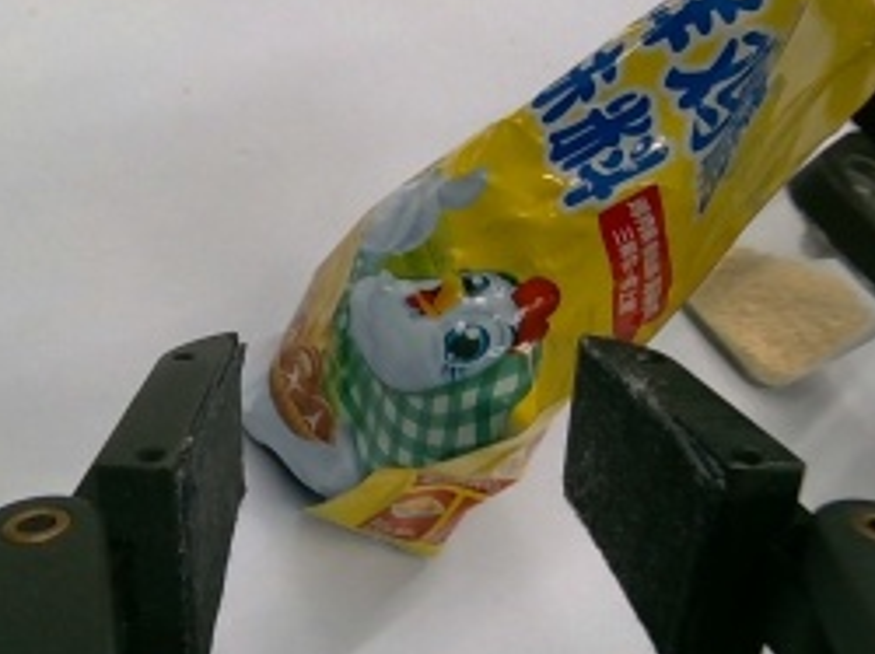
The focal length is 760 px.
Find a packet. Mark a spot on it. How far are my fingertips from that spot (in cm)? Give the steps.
Where the fingertips would meet: pixel (401, 428), depth ~ 11.2 cm
Packet: pixel (547, 243), depth ~ 15.7 cm
Ahead = object depth - fingertip depth = 15.7 - 11.2 = 4.5 cm
Right of the fingertips ~ 3.5 cm
Down from the fingertips ~ -3.6 cm
Straight-line distance = sqrt(ahead**2 + right**2 + down**2) = sqrt(4.5**2 + 3.5**2 + (-3.6)**2) = 6.7 cm
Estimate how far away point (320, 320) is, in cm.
19.5
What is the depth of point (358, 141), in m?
0.312
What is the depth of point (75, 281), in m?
0.223
